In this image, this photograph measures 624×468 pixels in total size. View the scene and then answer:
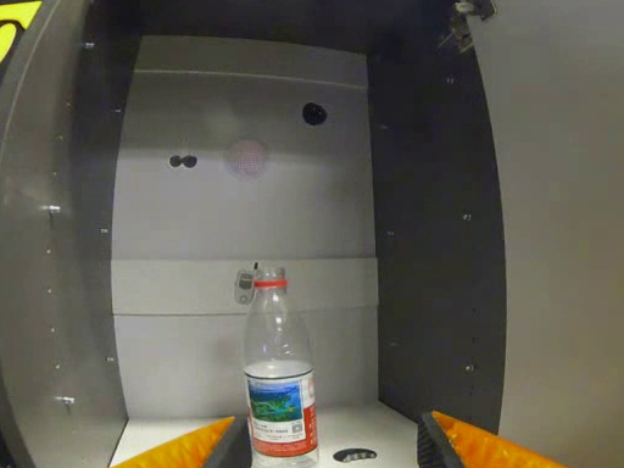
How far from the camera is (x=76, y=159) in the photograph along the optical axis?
0.309 meters

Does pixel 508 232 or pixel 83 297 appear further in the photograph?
pixel 83 297

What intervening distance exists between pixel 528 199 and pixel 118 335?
490 millimetres

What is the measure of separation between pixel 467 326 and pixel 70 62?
445mm

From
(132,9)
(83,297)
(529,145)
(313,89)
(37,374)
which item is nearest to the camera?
(37,374)

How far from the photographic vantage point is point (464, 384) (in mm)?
334

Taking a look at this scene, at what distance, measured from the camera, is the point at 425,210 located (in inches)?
16.39

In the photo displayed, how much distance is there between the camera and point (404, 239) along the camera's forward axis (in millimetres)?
467

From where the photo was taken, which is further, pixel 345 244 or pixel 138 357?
pixel 345 244

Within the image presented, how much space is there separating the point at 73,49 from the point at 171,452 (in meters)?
0.329

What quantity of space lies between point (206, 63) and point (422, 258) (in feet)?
1.417

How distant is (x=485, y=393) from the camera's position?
0.302 m

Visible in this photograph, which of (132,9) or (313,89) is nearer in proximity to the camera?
(132,9)

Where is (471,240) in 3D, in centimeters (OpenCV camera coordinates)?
(14.6, 0.7, 33.8)

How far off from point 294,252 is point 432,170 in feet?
0.720

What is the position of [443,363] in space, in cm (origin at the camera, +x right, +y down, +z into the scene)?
(13.8, 15.8, 37.7)

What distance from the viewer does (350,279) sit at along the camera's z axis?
53.2cm

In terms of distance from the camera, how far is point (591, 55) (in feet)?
0.610

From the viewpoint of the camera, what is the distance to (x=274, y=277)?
354 mm

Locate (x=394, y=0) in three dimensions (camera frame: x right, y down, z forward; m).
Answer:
(0.095, -0.320, 0.384)

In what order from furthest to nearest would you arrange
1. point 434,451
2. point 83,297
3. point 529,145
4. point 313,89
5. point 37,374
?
point 313,89 > point 83,297 > point 529,145 > point 37,374 > point 434,451

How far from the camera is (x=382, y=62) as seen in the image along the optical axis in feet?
1.670

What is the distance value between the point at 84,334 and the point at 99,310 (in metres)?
0.064
